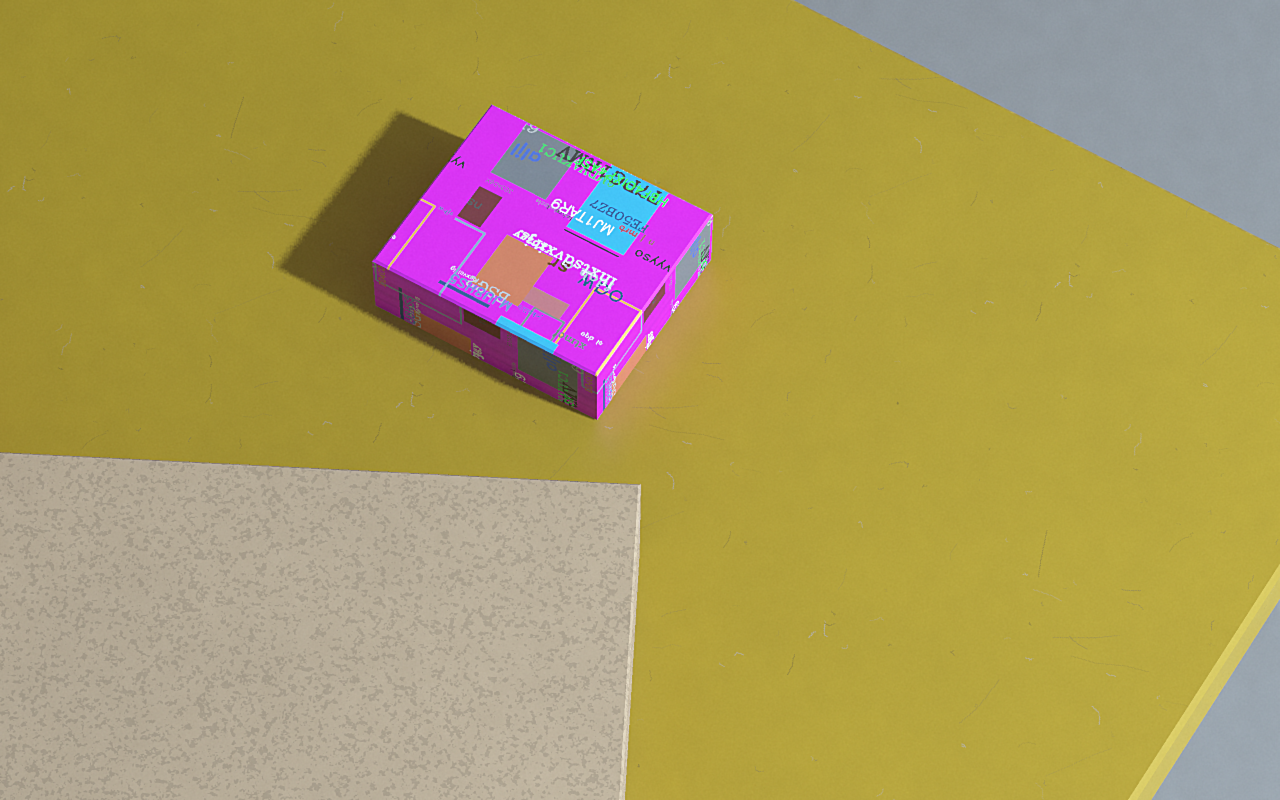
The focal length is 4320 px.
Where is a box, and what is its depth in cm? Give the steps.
Location: (543, 261)
Endpoints: (421, 196), (665, 322)
Size in the image = √((665 - 421)² + (322 - 196)²) = 275 px
Physical size ≈ 9.1 cm
Distance from the camera = focal length × physical size / size in the image = 4320 × 9.1 / 275 = 143.0 cm
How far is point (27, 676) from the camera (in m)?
1.31
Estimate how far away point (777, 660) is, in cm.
137.3
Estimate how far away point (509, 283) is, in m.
1.41
